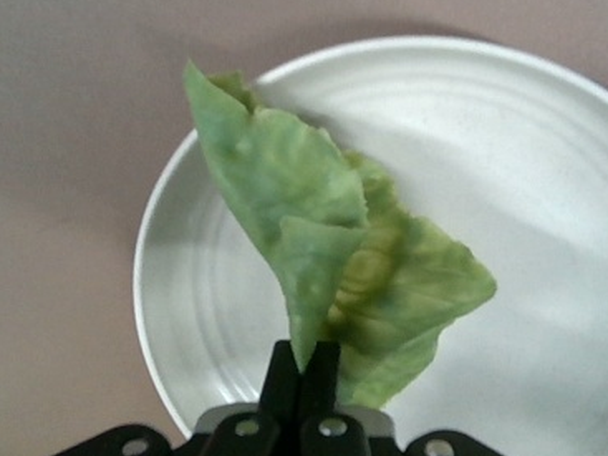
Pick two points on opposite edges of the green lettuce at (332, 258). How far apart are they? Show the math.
Actual size ~ 8.7 cm
Opposite edges: (195, 127), (433, 355)
Apparent size = sqrt((433 - 195)**2 + (355 - 127)**2) = 330 px
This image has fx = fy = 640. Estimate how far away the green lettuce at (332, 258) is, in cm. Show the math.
Distance from the camera = focal length * actual size / apparent size = 640 * 8.7 / 330 = 16.9 cm
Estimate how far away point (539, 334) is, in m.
0.221
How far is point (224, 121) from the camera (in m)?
0.167
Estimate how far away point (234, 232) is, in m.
0.228
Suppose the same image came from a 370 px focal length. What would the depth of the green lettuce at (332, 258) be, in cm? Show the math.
Distance from the camera = focal length * actual size / apparent size = 370 * 8.7 / 330 = 9.8 cm
